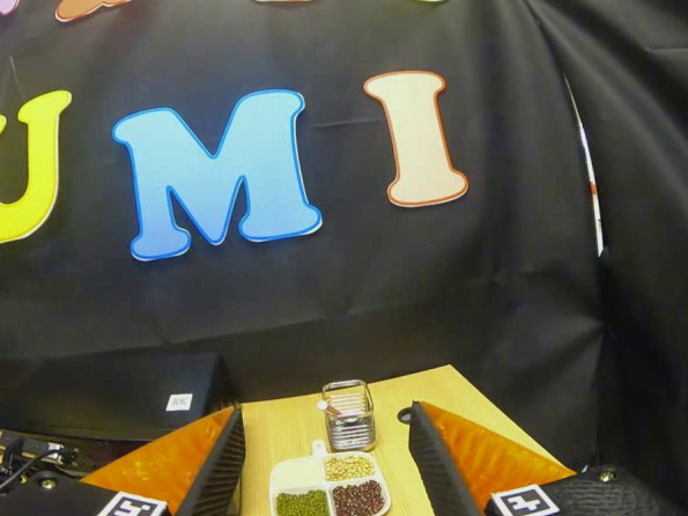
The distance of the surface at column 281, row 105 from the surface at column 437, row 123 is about 305 millimeters.
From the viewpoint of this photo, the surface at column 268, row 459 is 497 millimeters away.
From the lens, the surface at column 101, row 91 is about 521 millimeters away.
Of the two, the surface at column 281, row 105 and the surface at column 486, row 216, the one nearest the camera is the surface at column 281, row 105.
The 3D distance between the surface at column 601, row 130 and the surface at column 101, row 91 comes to 1032 millimeters.
